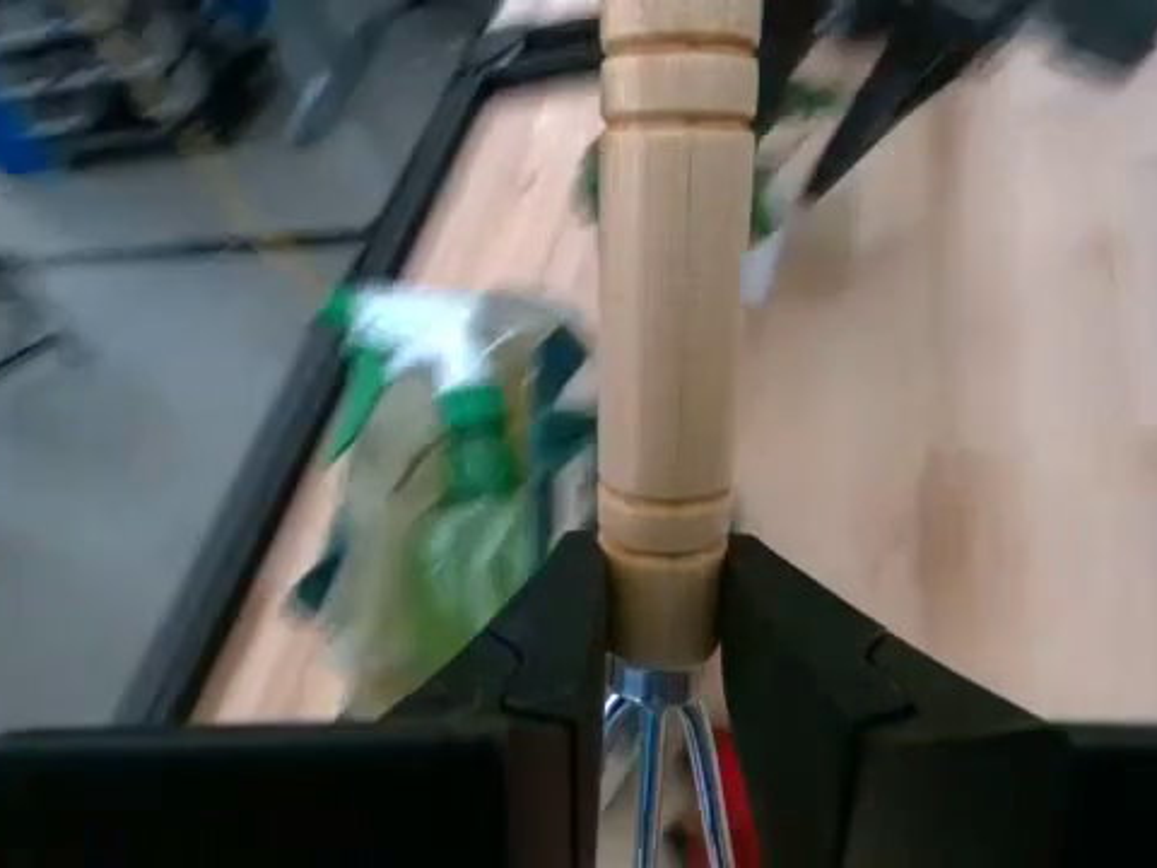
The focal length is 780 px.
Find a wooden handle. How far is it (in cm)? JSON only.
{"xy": [678, 68], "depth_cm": 7.9}
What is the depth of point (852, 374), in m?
0.437
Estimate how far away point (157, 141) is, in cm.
296.1
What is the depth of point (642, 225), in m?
0.085
